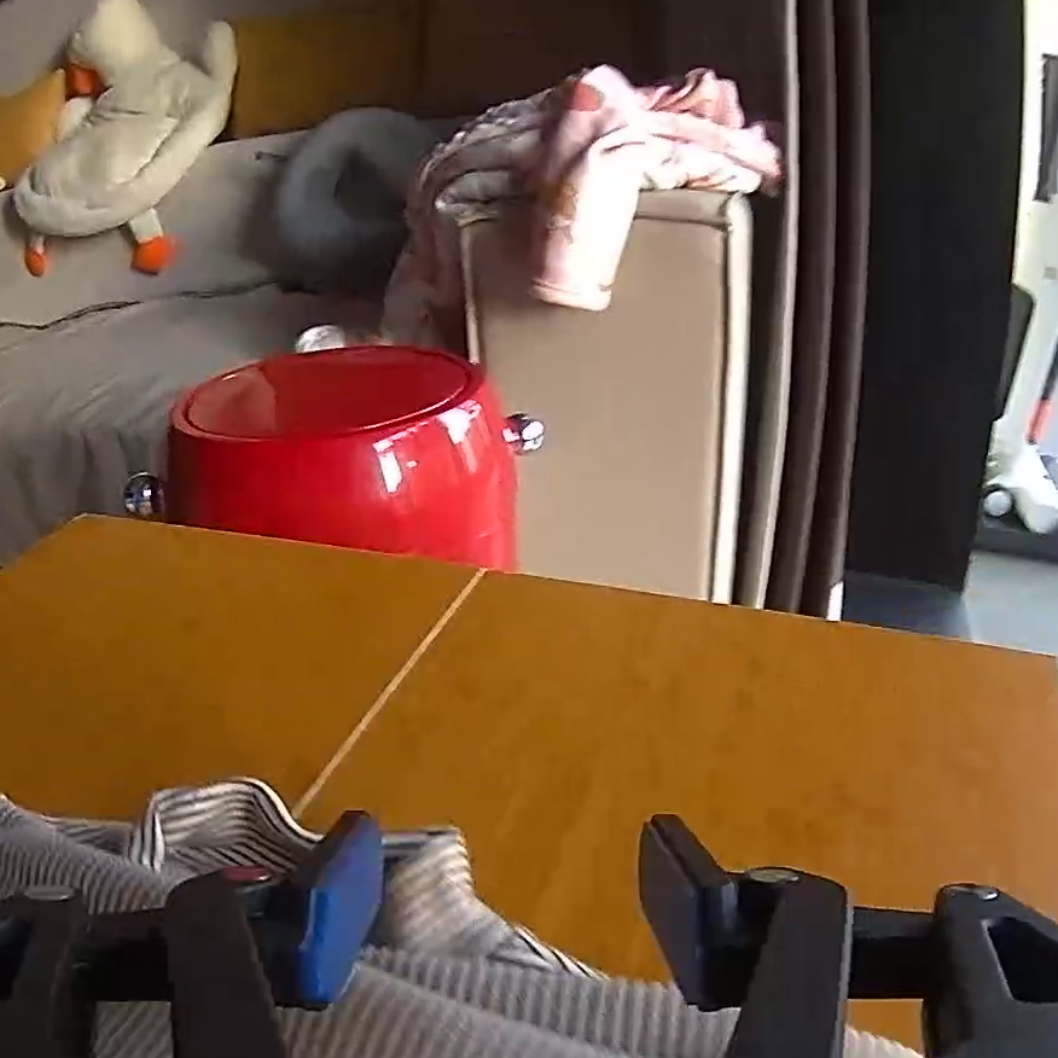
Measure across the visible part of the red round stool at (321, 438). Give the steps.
Real span ≈ 23.6 cm
Edge pixels: (170, 417), (513, 466)
Span in pixels = √((513 - 170)² + (466 - 417)²) = 346 px
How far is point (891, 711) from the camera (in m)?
0.321
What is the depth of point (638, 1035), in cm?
17.9
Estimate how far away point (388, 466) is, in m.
0.540
